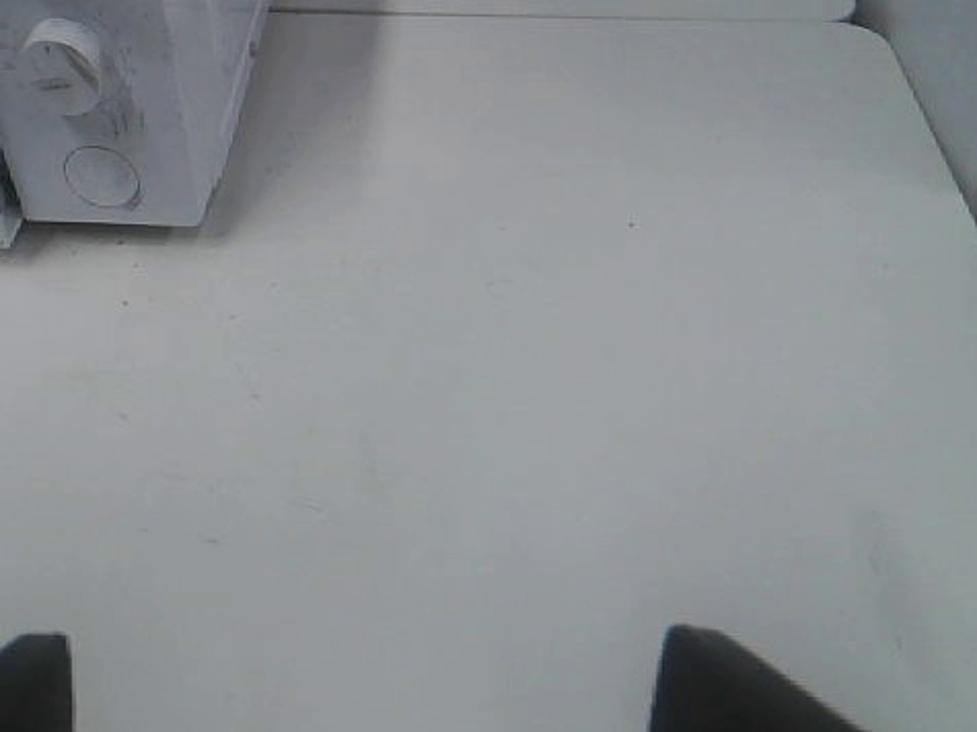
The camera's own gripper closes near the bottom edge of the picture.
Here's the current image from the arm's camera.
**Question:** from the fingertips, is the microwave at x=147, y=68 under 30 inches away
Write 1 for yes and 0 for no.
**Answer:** 1

